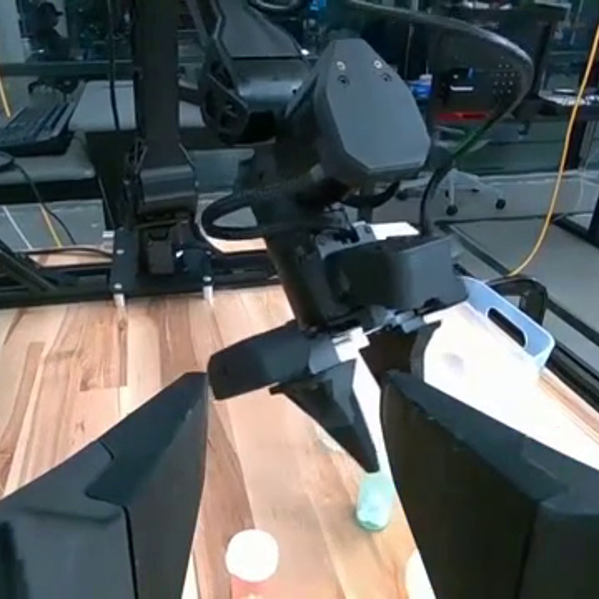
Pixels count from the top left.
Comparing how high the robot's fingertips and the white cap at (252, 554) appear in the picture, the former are higher.
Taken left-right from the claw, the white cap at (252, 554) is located 1.2 centimetres to the left.
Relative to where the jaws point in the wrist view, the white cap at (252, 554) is 15.5 centimetres down.
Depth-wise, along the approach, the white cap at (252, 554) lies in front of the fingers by 10.7 centimetres.
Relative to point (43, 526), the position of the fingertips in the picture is higher.
